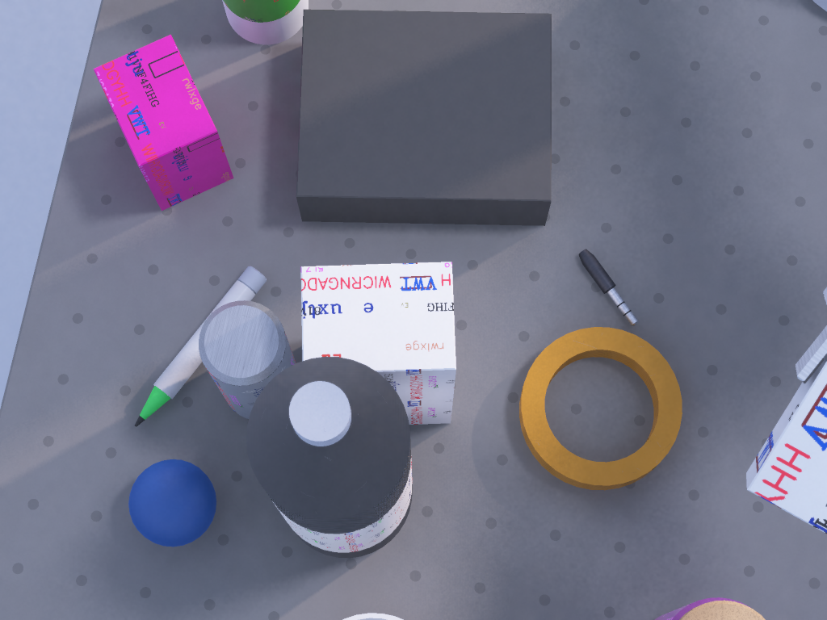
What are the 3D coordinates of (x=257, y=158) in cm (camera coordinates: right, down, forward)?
(-11.0, -10.7, 117.5)

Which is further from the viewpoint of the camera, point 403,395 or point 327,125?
point 327,125

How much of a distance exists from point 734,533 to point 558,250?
0.226m

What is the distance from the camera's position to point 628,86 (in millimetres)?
1186

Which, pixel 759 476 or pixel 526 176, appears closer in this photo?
pixel 759 476

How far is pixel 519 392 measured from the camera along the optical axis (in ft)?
3.724

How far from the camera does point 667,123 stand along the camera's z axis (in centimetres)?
118.0

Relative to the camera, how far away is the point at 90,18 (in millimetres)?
1966

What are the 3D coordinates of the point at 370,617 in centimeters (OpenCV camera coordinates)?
(-2.6, 18.8, 101.8)

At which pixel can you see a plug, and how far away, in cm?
(606, 284), 114.2 cm

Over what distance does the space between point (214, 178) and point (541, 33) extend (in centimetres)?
24.5

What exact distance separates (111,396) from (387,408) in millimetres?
321

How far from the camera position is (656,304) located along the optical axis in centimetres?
114.9

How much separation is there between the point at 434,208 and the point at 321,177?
81mm

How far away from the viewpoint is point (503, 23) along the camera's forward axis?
113.5cm

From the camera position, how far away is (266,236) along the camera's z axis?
1162 millimetres

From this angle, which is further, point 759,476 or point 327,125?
point 327,125

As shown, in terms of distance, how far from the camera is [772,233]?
3.808ft
